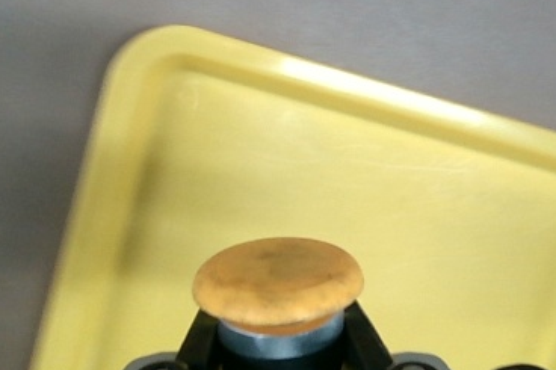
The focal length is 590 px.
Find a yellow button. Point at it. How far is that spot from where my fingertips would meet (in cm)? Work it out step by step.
Where the fingertips would meet: at (285, 325), depth ≈ 16.4 cm
Yellow button: at (280, 290), depth ≈ 12.2 cm
Forward = object depth - fingertip depth = 12.2 - 16.4 = -4.2 cm
Right of the fingertips ≈ 0.2 cm
Down from the fingertips ≈ -2.3 cm
Total distance = √(forward² + right² + down²) = √((-4.2)² + 0.2² + (-2.3)²) = 4.8 cm
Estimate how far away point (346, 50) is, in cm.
33.8
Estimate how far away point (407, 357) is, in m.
0.126
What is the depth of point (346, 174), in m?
0.347
